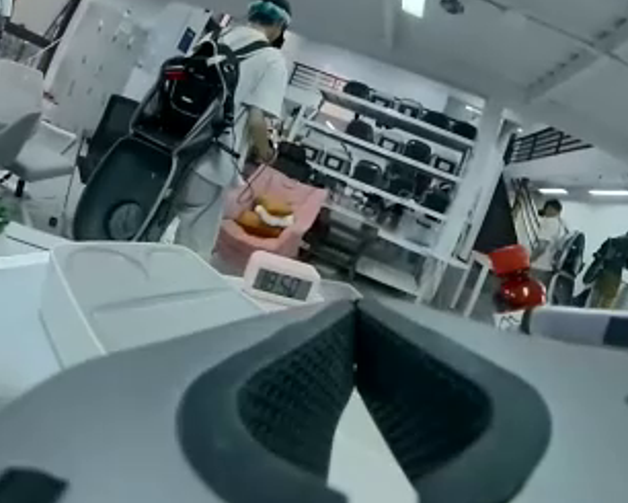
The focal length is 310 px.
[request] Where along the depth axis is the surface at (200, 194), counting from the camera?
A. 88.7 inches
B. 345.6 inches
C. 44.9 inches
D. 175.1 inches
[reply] C.
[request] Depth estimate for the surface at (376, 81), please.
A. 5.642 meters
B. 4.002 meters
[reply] B.
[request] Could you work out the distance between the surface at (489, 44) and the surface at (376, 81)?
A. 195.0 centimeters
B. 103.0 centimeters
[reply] A.
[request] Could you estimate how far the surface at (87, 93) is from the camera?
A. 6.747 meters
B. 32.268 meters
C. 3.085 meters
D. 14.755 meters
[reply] C.
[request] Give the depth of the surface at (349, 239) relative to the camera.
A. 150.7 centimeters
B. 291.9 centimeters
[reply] B.
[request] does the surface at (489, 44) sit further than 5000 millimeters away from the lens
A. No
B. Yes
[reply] A.
